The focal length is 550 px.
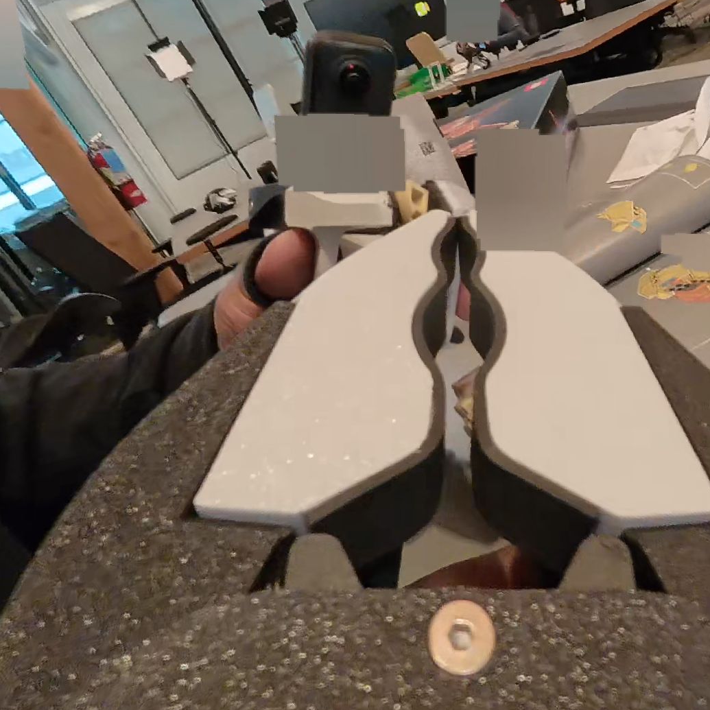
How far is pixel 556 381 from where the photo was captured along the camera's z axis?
79 millimetres

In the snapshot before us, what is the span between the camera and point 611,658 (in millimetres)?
50

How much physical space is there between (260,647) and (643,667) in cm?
3.4

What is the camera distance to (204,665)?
0.056 metres

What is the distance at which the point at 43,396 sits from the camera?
0.406m

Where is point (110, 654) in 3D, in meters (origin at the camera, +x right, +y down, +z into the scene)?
(-0.021, 0.026, 0.062)

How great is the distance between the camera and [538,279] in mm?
96

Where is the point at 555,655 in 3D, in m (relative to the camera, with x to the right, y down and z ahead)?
(0.018, 0.026, 0.052)

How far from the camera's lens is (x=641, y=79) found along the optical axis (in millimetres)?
673

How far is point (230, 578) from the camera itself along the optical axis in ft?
0.216

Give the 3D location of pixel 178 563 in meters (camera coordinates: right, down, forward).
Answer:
(-0.017, 0.021, 0.068)

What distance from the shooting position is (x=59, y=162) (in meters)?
2.781

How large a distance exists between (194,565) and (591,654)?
4.1cm

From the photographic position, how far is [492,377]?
0.081 metres
